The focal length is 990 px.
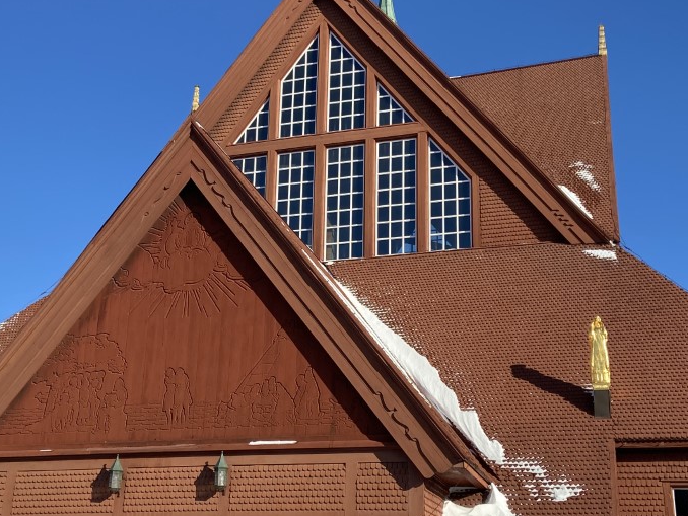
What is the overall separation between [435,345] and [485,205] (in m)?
3.94

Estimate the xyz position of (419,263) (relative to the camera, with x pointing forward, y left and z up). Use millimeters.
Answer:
(19983, -1515, -107)

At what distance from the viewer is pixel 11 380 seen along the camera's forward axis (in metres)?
16.1

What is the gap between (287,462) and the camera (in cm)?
1435

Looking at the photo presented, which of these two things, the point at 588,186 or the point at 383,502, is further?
the point at 588,186

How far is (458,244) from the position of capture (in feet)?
66.9

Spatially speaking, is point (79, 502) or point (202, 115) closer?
point (79, 502)

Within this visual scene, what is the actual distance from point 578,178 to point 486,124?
8.75ft

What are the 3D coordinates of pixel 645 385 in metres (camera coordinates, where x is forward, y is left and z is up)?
(16.18, -4.92, -2.09)

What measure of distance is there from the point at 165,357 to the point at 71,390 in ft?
5.70

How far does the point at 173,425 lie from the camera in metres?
15.2

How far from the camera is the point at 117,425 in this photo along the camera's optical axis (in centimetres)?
1544

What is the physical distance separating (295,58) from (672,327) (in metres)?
10.7

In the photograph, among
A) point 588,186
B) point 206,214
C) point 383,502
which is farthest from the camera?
point 588,186

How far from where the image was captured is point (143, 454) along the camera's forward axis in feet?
49.6

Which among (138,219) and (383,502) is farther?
(138,219)

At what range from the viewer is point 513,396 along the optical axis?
16.2 metres

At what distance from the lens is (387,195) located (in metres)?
21.2

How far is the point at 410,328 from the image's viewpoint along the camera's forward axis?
18132 mm

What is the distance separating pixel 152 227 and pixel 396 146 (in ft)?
22.3

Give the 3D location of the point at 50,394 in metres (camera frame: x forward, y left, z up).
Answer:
(16.02, 4.82, -2.24)

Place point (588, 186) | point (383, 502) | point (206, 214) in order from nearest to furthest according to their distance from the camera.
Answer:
point (383, 502) < point (206, 214) < point (588, 186)

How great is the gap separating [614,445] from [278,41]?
1275cm
